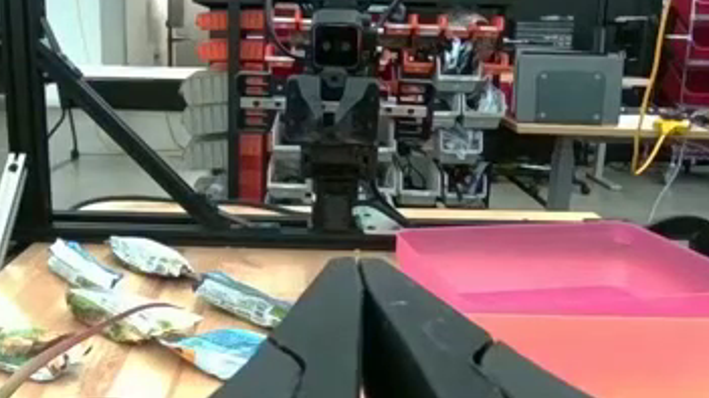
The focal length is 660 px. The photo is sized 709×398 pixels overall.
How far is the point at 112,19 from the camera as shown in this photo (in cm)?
481.1

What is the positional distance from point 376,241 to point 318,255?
7.1 cm

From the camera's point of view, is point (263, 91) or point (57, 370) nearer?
point (57, 370)

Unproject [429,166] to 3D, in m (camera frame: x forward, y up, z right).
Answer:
(2.423, 0.120, 0.266)

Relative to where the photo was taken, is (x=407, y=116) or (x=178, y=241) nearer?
(x=178, y=241)

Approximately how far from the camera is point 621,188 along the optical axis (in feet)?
12.70

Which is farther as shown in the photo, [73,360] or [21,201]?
[21,201]

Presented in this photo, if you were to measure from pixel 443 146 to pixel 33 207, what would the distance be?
174.9 cm

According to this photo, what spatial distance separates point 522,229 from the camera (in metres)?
0.68

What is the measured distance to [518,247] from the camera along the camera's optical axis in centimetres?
68.0

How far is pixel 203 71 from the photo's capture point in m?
2.72

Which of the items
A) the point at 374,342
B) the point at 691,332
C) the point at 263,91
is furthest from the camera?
the point at 263,91

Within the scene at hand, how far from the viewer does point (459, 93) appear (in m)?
2.27

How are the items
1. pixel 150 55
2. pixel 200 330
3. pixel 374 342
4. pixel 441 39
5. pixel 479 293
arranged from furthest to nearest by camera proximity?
pixel 150 55, pixel 441 39, pixel 479 293, pixel 200 330, pixel 374 342

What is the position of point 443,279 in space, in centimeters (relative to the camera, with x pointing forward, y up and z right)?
(64.4, -7.7, 8.3)

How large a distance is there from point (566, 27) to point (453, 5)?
8.215ft

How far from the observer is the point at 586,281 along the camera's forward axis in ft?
2.29

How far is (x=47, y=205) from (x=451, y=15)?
5.857ft

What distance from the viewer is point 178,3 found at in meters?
4.87

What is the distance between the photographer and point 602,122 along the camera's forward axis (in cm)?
233.2

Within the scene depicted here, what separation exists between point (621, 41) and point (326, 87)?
4.03 meters

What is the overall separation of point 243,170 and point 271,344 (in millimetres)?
2645

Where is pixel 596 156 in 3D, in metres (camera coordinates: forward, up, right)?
(3.892, 0.249, 1.382)
